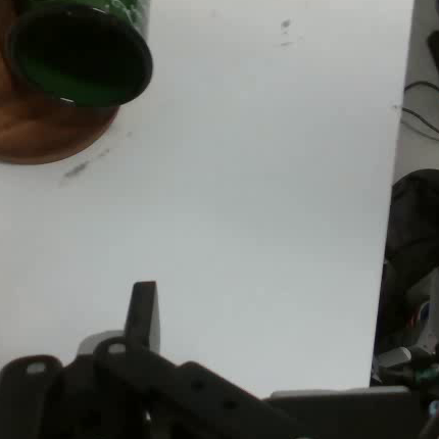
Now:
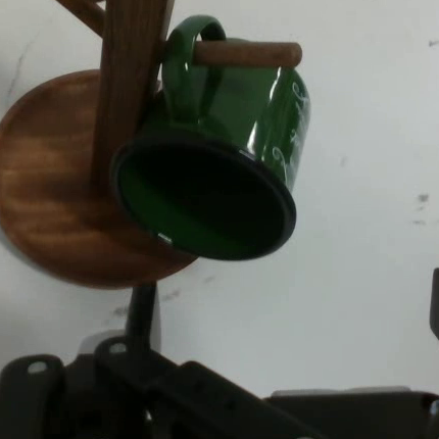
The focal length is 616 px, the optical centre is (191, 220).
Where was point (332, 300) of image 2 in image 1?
[230, 122]
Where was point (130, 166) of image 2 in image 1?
[24, 51]
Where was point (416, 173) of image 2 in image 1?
[275, 7]
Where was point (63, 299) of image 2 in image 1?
[24, 178]
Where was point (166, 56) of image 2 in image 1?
out of view
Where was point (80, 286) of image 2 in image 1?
[33, 165]
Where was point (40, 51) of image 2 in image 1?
out of view
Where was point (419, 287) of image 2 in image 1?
[296, 92]
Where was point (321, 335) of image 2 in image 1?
[227, 149]
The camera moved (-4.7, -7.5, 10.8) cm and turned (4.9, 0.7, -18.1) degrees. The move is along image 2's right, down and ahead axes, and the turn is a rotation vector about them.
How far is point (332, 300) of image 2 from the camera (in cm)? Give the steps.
Match in image 1: (230, 122)
Lens distortion: small
Corrected for the turn = (230, 122) rotated by (-4.9, -0.7, 18.1) degrees = (242, 190)
Parallax in y = 190 − 300 = -110 px
Pixels from centre = 190 − 220 = -30 px
Depth = (focal length × move down − pixels from centre × move ahead) ÷ parallax = (616 × (-7.5) − (-30) × 10.8) ÷ (-110) = (-4620 − (-324)) ÷ (-110) = -4296 ÷ (-110) = 39.1 cm
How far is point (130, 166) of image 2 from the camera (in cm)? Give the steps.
Match in image 1: (24, 51)
Lens distortion: small
Corrected for the turn = (24, 51) rotated by (-4.9, -0.7, 18.1) degrees = (71, 62)
Parallax in y = 62 − 166 = -104 px
Pixels from centre = 62 − 220 = -158 px
Depth = (focal length × move down − pixels from centre × move ahead) ÷ parallax = (616 × (-7.5) − (-158) × 10.8) ÷ (-104) = (-4620 − (-1706.4)) ÷ (-104) = -2913.6 ÷ (-104) = 28.0 cm
